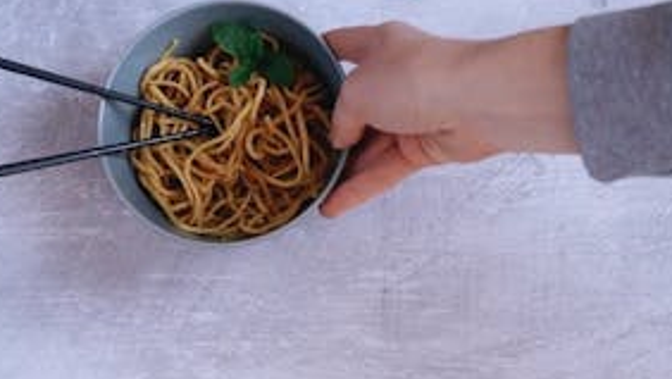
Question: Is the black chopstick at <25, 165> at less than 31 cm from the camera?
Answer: no

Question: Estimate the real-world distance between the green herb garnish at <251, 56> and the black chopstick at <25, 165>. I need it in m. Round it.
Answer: 0.16 m

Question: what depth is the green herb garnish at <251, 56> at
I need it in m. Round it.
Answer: 0.84 m

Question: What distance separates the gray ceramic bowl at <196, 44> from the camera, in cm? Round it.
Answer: 86 cm

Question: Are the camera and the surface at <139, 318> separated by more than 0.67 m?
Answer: yes

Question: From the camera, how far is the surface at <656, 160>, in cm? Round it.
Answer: 70 cm

